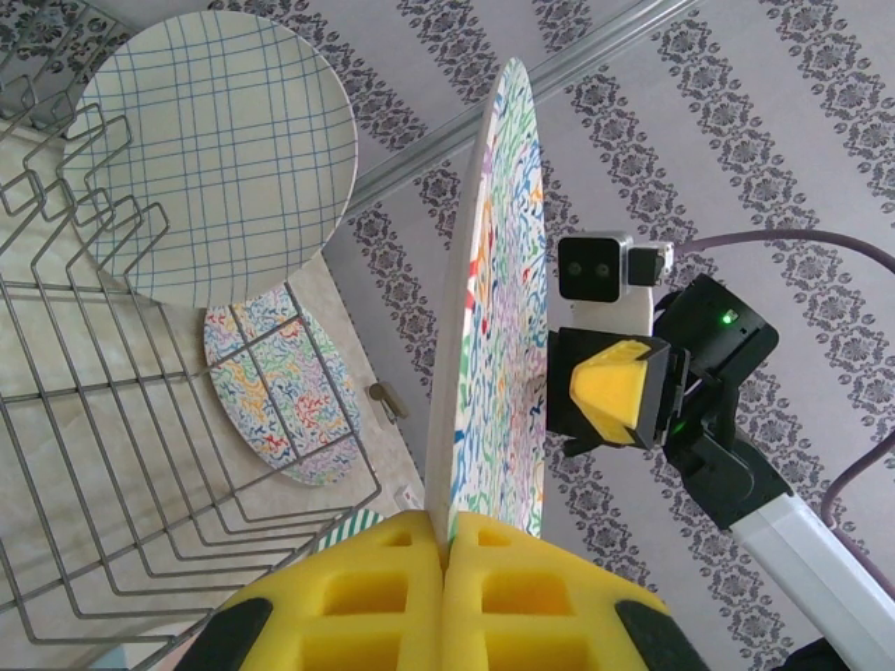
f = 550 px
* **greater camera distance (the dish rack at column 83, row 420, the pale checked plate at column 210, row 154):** pale checked plate
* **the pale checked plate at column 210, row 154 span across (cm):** 24
